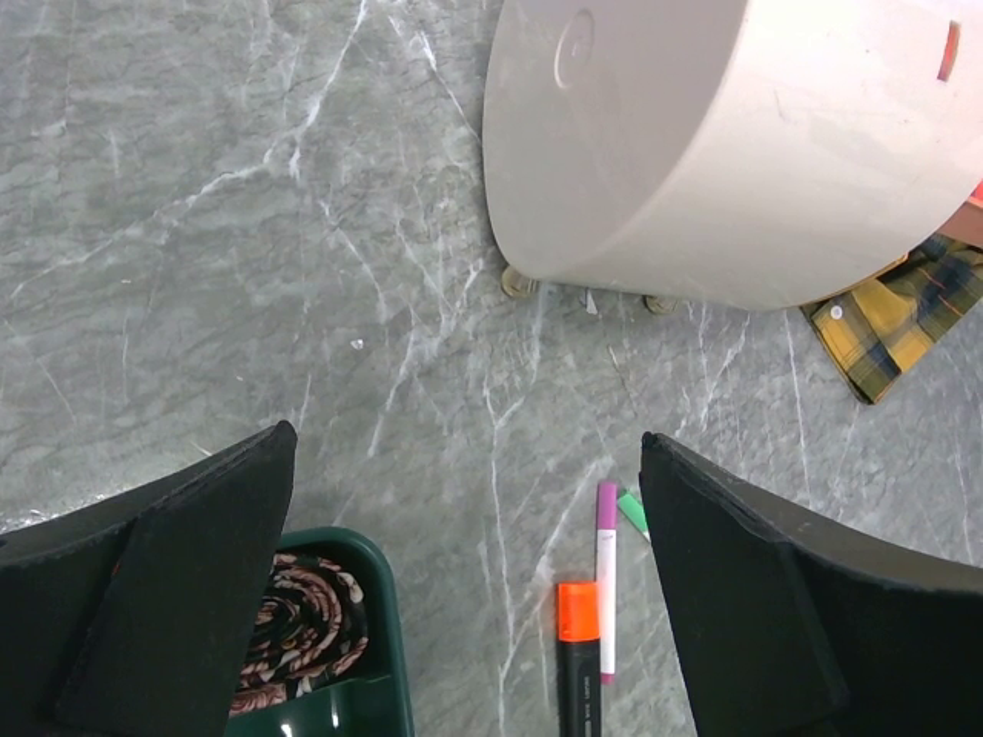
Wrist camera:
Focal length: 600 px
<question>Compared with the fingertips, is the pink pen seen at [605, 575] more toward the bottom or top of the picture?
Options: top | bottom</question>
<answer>bottom</answer>
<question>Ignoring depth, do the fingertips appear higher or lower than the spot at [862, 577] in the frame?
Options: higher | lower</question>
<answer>higher</answer>
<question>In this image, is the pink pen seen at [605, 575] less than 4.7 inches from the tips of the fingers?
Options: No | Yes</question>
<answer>No</answer>
